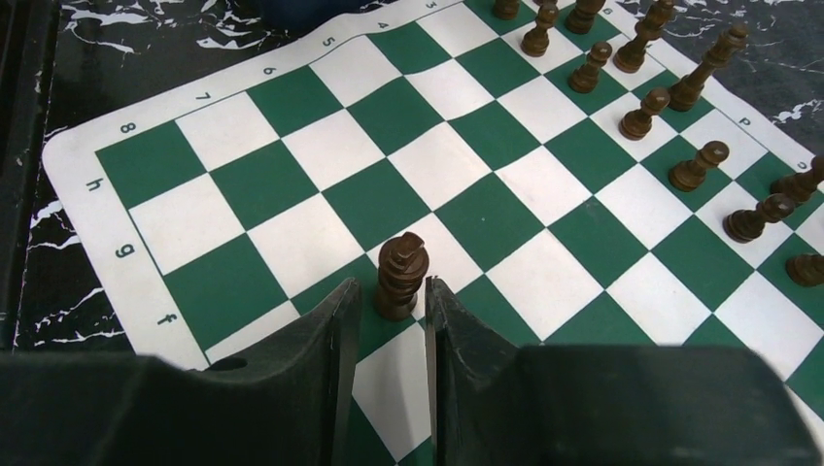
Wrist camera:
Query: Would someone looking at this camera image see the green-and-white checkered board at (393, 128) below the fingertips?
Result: No.
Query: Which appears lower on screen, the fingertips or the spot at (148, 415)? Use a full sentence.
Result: In the photo, the spot at (148, 415) appears lower than the fingertips.
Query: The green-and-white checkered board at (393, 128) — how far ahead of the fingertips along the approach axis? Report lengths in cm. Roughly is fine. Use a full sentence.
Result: The along-axis distance from the fingertips to the green-and-white checkered board works out to 10 cm.
